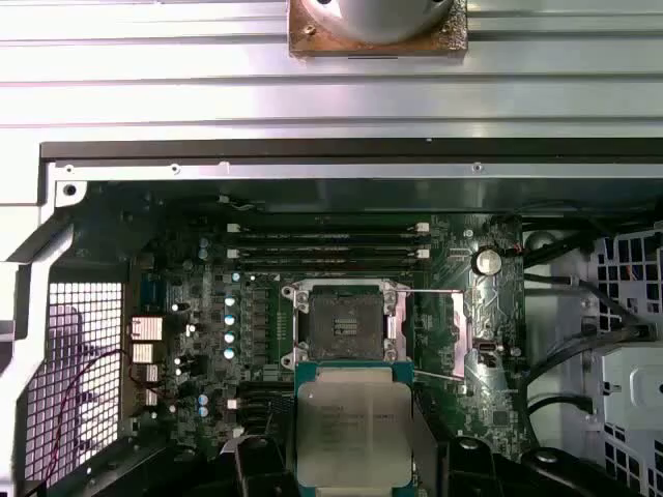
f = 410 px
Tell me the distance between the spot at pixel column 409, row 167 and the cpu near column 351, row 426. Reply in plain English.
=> Around 4.4 inches, point to point.
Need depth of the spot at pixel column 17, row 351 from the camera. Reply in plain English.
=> Looks like 7.8 inches.
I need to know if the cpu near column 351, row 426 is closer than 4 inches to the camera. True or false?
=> False.
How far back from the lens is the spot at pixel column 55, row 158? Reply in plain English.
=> The depth is 7.5 inches.
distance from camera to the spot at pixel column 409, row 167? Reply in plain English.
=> Close to 7.3 inches.
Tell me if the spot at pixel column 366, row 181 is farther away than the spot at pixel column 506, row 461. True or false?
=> True.
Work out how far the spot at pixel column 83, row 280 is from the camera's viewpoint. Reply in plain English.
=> The camera is 9.9 inches from the spot at pixel column 83, row 280.
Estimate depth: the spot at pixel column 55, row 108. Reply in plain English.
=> 14.3 inches or so.
